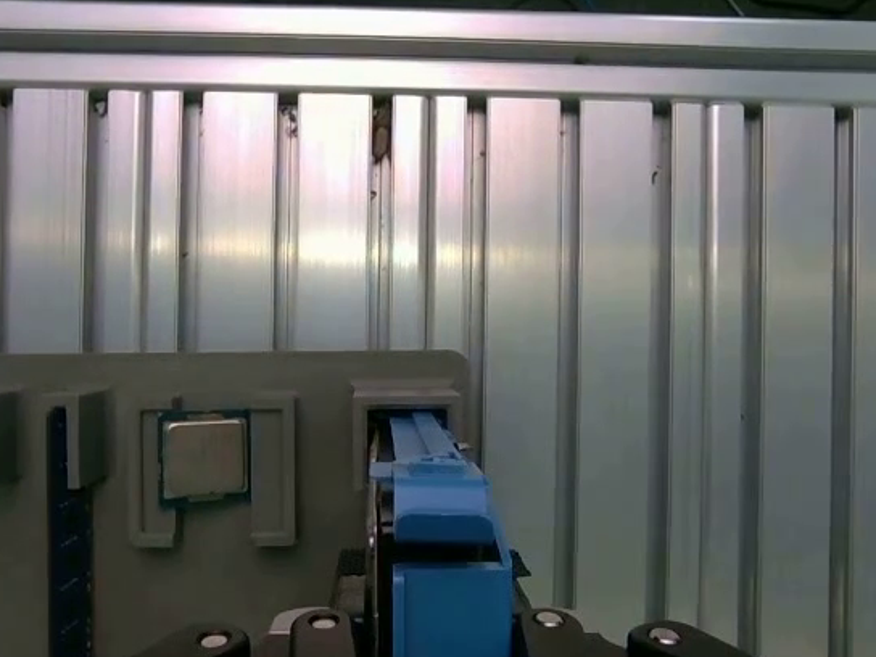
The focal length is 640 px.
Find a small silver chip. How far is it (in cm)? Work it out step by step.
Location: (205, 448)
Endpoints: (161, 459), (245, 456)
Size in pixels = √((245 - 161)² + (459 - 456)²) = 84 px
True size ≈ 3.2 cm
Distance = focal length × true size / size in pixels = 640 × 3.2 / 84 = 24.4 cm
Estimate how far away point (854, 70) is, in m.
0.28
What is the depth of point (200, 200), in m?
0.27
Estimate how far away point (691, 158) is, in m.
0.27
